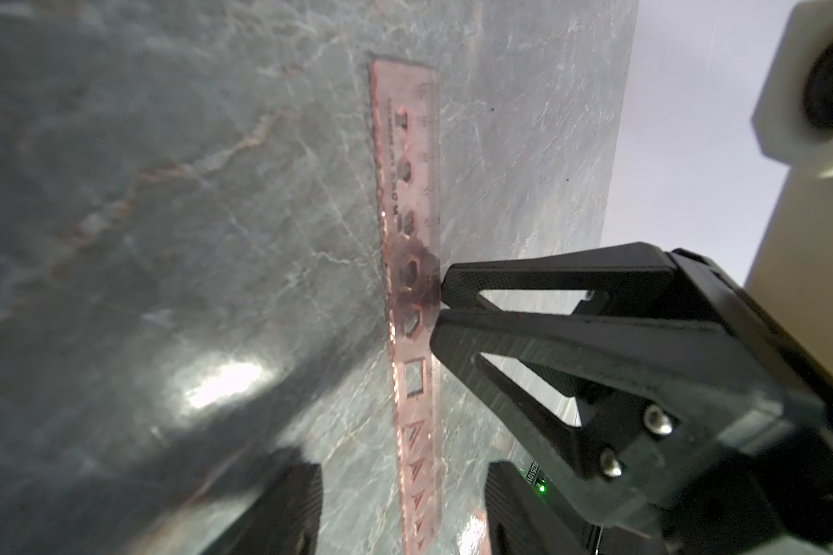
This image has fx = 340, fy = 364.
### what in-plane offset gets the end effector aligned with the thin ruler at (402, 84) in the wrist cam view
(in centimeters) Format: JSON Use signs: + is right and up.
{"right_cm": 0.1, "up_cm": 9.4}

### Would a 9 cm advance of the TCP along its approach vector fall short of the thin ruler at (402, 84)? Format: JSON
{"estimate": false}

